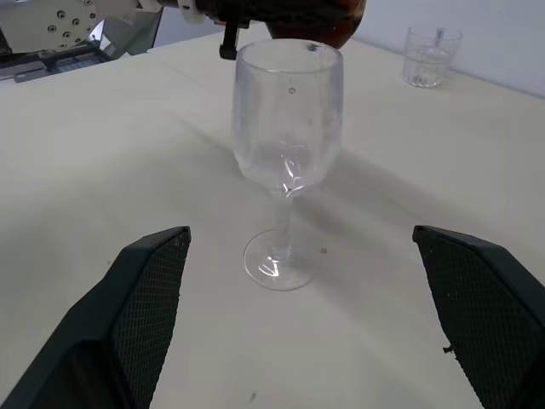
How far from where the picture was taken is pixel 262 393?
0.218m

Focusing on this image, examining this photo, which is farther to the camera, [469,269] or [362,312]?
[362,312]

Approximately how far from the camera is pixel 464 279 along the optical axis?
78 mm

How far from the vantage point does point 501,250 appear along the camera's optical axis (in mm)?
75

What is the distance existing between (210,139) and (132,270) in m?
0.391

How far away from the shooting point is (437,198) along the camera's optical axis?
1.187 feet

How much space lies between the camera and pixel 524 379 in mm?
60

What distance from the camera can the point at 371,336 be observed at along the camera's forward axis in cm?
24.9

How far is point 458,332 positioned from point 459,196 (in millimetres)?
331

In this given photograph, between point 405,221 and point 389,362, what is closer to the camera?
point 389,362

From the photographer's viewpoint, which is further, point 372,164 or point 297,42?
point 372,164

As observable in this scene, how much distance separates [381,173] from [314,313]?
0.202 m

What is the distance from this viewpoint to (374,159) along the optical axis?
16.13 inches

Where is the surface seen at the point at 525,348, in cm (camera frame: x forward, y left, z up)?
(6.0, -4.7, -2.6)

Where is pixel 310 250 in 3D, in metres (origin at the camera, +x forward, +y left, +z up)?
(0.309, -0.039, -0.041)

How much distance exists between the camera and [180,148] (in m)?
0.428

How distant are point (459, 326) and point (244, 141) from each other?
5.85 inches

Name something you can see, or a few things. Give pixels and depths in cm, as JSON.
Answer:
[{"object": "short tumbler", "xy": [431, 55], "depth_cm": 52.7}]
